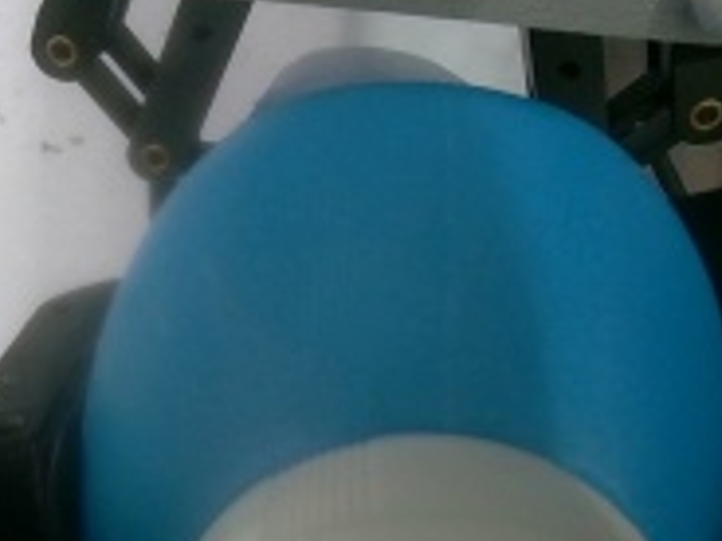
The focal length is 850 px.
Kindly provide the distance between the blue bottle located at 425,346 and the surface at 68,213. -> 28.8 centimetres.
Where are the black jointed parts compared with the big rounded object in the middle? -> On either side of it
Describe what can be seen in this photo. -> A large, rounded blue object with a whitish round part, probably a bottle with its cap, fills most of the view. Black jointed gripper parts with brass-coloured rings at the joints are on both sides of it. The background is a pale surface, with a grey bar along the top.
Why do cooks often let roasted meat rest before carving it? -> Resting helps the meat hold on to its juices when it is cut.
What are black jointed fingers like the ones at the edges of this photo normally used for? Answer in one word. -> Gripping
